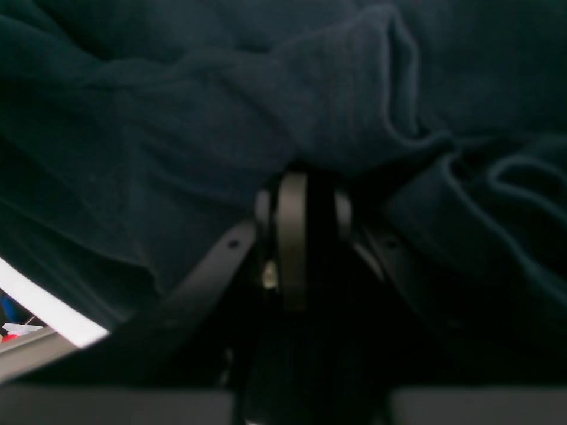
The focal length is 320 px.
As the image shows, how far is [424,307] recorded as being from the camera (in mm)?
61

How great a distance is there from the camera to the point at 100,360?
0.053 metres

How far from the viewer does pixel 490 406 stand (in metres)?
0.036

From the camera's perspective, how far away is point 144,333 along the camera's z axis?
59mm
